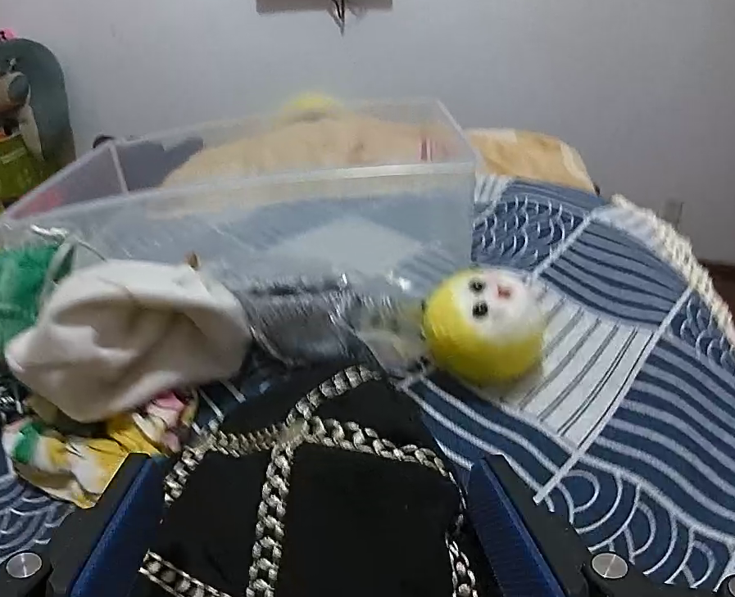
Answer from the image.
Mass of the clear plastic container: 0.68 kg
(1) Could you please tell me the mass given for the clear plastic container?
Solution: 0.68 kg
(2) depth of the blue patterned bedspread near x=655, y=368
(Unit: mm) Leave out the unit.
Solution: 188
(3) Which one's nearer, the spot at pixel x=686, y=115 or the spot at pixel x=311, y=506?
Solution: spot at pixel x=311, y=506
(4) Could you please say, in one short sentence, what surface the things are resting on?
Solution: They are resting on a blue and white patterned fabric cover, which looks like bedding.
(5) depth from camera for the spot at pixel x=144, y=97
(Unit: mm) Leave out the unit.
Solution: 1545
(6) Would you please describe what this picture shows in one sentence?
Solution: A gripper's view shows a black item with braided trim between its jaws, with a white cloth item, a colourful floral fabric, a round yellow item with a face and a clear plastic container beyond it.
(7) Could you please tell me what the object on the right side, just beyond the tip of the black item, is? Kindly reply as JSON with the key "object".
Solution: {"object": "round yellow and white item with a small face"}
